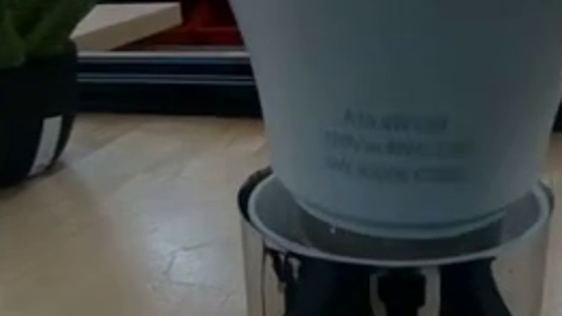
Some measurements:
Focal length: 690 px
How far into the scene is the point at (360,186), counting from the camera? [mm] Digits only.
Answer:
73
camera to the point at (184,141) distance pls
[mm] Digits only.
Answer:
377
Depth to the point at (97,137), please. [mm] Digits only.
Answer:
397
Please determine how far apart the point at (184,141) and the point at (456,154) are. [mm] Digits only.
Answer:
315
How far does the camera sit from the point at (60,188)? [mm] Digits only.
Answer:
323
